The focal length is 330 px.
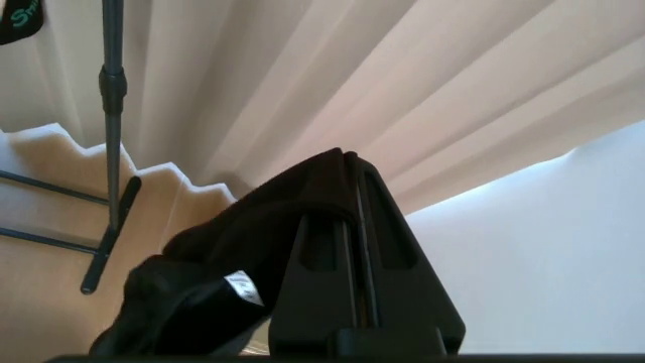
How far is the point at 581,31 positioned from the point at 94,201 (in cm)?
139.8

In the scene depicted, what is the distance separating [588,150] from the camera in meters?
0.81

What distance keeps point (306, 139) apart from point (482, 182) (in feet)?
1.78

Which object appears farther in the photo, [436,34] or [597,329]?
[597,329]

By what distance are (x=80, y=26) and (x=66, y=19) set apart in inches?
1.27

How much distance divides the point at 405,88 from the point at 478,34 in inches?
7.08

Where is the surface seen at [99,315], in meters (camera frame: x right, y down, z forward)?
(-0.699, 0.413, 1.011)

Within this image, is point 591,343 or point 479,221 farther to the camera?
point 479,221

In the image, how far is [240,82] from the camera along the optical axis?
2.596 ft

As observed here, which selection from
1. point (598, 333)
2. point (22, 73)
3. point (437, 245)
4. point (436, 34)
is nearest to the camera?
point (436, 34)

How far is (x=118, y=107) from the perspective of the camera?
1.606ft

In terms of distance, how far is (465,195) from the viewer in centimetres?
110.4

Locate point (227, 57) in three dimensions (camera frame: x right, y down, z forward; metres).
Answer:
(-0.222, -0.294, 0.760)

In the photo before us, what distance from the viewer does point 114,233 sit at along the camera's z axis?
1080mm

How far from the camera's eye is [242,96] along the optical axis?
824 mm

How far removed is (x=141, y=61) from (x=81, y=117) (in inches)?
16.28

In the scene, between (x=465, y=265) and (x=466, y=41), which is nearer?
(x=466, y=41)

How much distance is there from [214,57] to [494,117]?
69.1 cm

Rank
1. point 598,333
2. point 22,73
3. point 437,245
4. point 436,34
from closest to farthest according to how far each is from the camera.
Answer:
1. point 436,34
2. point 598,333
3. point 22,73
4. point 437,245

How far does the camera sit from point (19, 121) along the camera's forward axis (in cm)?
100.4

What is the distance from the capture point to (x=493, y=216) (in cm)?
99.3

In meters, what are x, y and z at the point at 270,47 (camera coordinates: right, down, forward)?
(-0.108, -0.287, 0.688)

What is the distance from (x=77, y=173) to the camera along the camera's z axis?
111.7 centimetres
